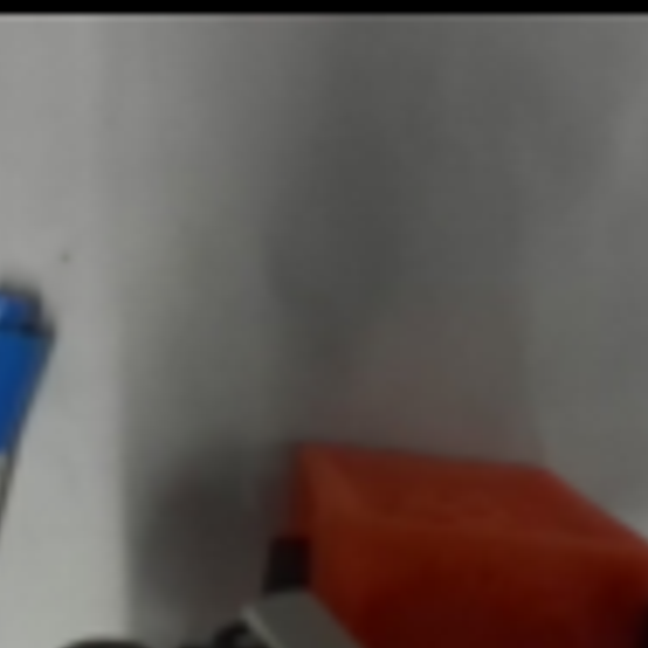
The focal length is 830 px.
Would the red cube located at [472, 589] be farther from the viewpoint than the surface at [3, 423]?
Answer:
no
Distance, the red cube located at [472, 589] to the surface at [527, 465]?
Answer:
About 53 millimetres.
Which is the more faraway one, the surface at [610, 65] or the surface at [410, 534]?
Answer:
Looks like the surface at [610, 65].
